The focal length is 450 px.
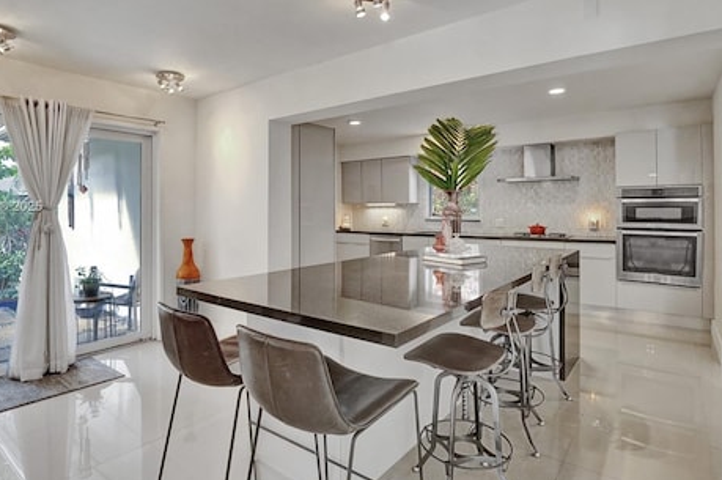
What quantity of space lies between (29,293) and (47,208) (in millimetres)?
659

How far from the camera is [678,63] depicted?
3.47m

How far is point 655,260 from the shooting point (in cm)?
492

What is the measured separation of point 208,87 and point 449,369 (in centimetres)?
342

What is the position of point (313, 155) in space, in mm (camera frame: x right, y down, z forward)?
(-478, -857, 4465)

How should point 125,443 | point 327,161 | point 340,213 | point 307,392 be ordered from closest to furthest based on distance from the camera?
point 307,392
point 125,443
point 327,161
point 340,213

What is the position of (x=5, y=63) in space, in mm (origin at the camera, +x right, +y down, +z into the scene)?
(-2681, -1329, 3228)

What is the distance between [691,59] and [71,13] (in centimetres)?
421

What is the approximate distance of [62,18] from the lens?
255cm

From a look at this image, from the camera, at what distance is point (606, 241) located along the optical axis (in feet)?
17.1

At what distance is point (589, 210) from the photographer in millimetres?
5739

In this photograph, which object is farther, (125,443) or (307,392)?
(125,443)

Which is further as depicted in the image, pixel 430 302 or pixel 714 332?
pixel 714 332

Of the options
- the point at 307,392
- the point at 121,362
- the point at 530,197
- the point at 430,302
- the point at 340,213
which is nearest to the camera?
the point at 307,392

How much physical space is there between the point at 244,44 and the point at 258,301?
85.8 inches

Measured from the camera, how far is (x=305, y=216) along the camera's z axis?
4.39m

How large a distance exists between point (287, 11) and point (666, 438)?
3.19 meters

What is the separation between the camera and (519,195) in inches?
245

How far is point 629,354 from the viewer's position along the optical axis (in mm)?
4065

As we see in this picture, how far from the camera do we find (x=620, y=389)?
3.30 meters

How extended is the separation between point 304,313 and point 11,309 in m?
3.32

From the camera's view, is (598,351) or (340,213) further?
(340,213)

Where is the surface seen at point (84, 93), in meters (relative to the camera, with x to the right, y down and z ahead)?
(-2.34, -1.24, 3.67)
